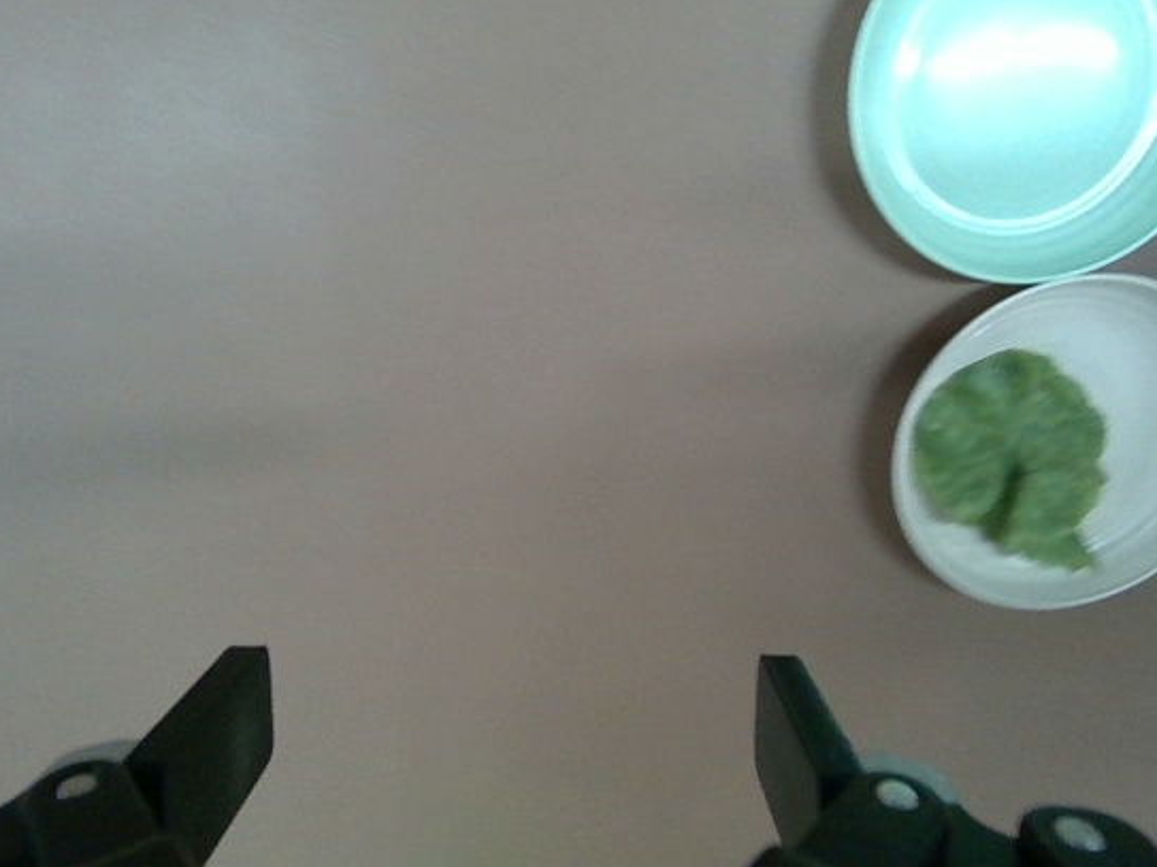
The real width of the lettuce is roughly 111 millimetres.
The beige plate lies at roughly 467 millimetres from the camera.
